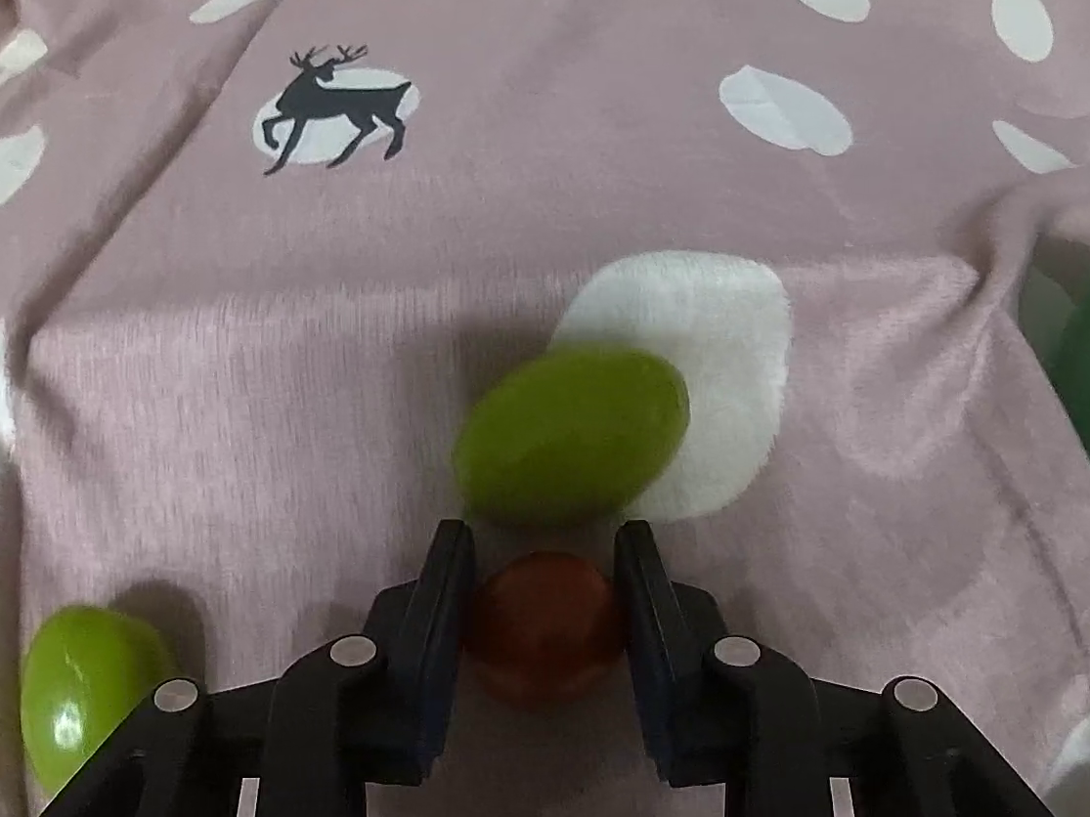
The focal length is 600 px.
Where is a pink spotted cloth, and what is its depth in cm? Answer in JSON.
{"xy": [455, 9], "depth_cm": 27.6}
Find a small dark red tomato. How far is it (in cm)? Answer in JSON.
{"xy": [547, 629], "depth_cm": 9.6}
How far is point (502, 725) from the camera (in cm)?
10.7
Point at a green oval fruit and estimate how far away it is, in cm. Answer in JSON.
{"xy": [572, 439], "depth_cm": 11.1}
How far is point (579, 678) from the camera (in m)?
0.097
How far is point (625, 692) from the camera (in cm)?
11.2
